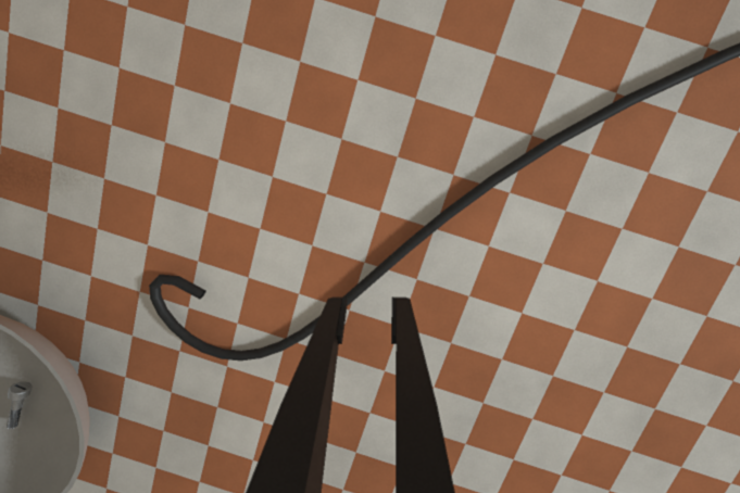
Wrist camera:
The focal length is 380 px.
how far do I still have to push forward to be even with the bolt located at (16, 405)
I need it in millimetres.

39 mm from the fingertips.

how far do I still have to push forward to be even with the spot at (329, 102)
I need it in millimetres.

115 mm from the fingertips.

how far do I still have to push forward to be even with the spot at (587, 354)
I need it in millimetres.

48 mm from the fingertips.

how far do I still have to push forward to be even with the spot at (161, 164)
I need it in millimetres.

107 mm from the fingertips.

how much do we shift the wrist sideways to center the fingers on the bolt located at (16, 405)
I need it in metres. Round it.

Close to 0.25 m to the left.

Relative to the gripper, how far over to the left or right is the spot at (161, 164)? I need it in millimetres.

131 mm to the left, approximately.

